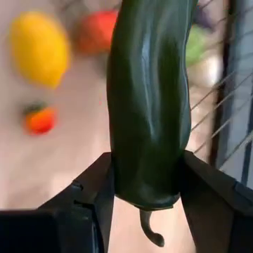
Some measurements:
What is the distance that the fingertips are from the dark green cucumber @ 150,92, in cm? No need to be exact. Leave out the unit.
4
